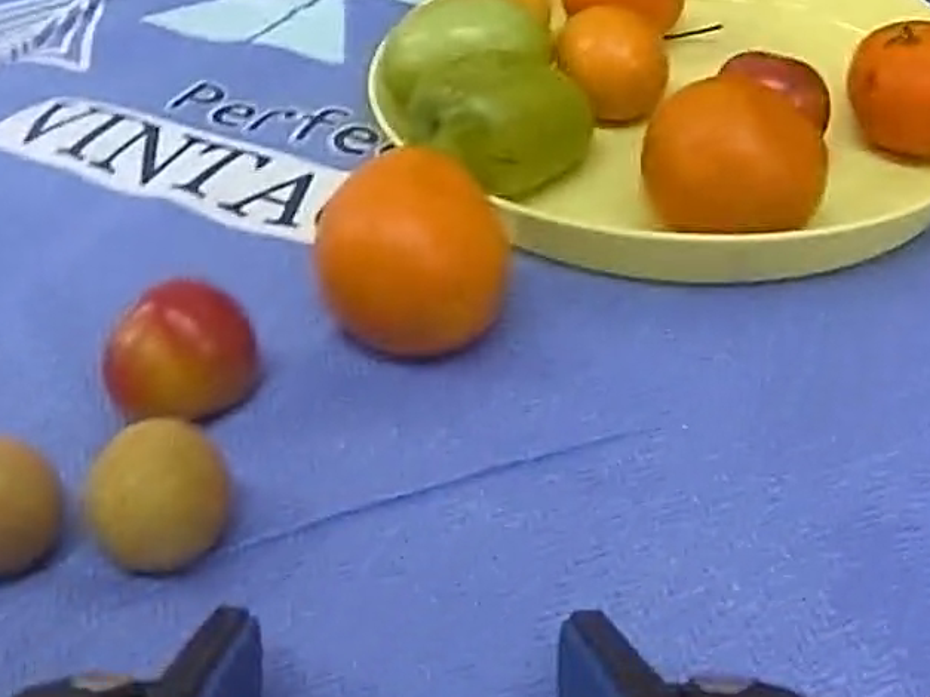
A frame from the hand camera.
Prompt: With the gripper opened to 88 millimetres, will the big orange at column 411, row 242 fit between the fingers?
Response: yes

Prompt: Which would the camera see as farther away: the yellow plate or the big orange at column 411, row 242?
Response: the yellow plate

